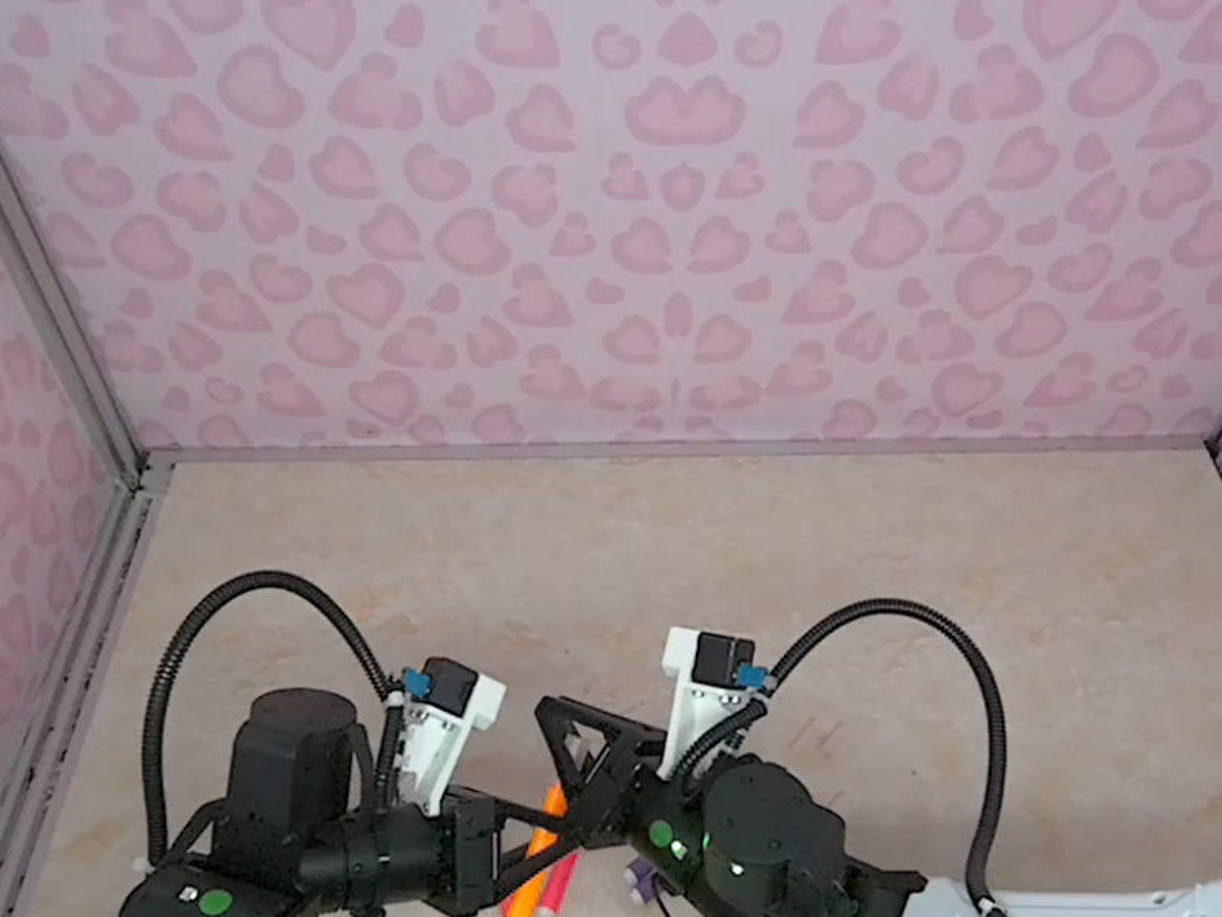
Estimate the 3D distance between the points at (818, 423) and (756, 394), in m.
0.084
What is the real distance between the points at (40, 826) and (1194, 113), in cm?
115.5
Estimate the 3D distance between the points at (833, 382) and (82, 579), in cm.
80.4
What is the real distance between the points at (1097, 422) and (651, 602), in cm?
54.0
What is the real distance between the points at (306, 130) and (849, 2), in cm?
46.4
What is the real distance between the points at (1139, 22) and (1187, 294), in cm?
29.4
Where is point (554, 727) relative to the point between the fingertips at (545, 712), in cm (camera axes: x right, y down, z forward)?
0.6, 1.0, -0.2
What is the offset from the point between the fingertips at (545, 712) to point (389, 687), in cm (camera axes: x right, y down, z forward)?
-8.7, -2.5, -7.4
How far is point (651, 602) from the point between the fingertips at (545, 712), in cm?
37.2
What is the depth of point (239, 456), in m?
1.254
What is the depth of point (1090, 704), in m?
1.038
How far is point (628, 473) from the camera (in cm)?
122.1
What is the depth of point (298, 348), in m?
1.167
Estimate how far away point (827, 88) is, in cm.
96.7
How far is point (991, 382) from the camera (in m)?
1.211
